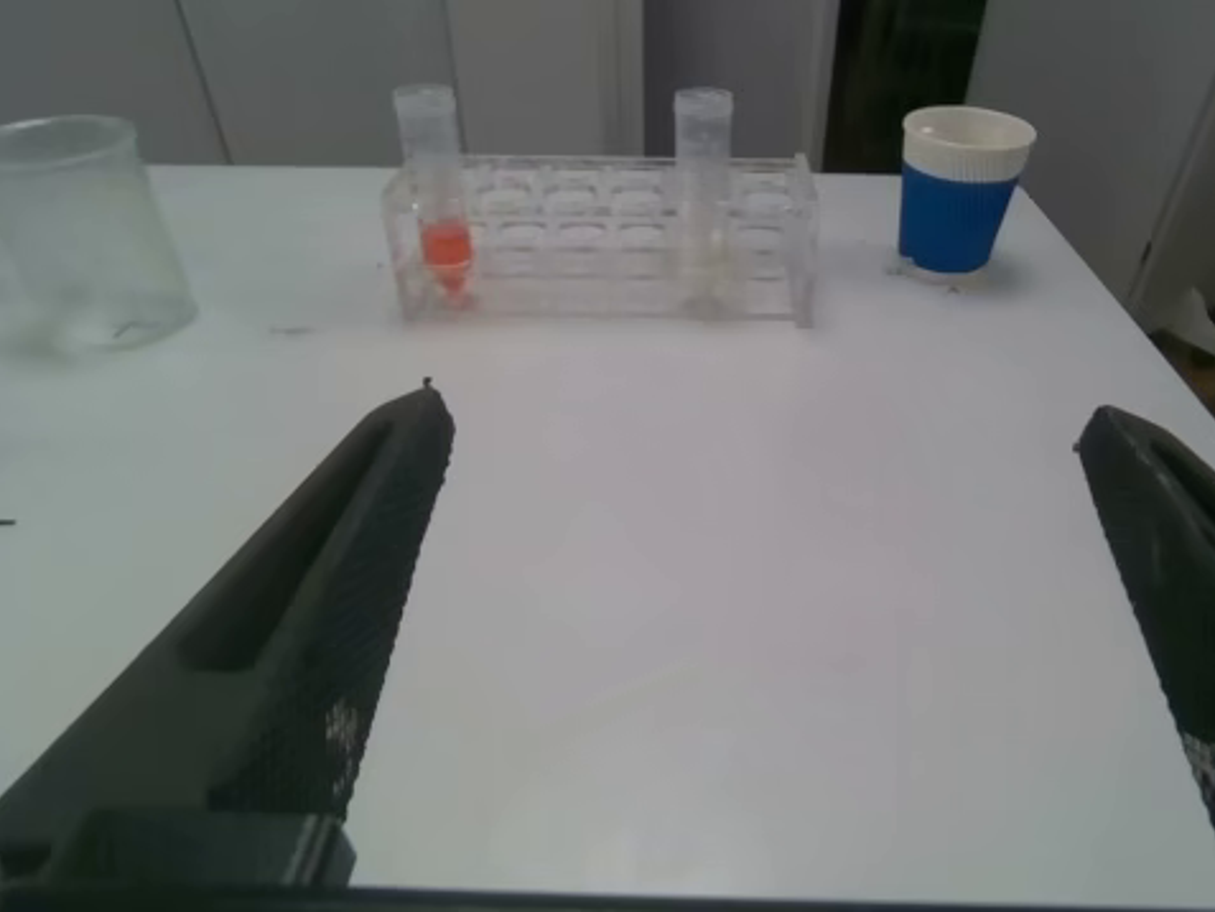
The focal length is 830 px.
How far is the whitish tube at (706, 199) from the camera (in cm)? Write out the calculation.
Physical size ≈ 12.5 cm
Edges: (703, 87), (710, 316)
Size in pixels = sqrt((710 - 703)^2 + (316 - 87)^2) = 229 px
Distance from the camera = focal length * physical size / size in pixels = 830 * 12.5 / 229 = 45.3 cm
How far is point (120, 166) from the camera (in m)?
0.421
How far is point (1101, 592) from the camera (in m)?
0.328
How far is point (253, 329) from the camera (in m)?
0.471
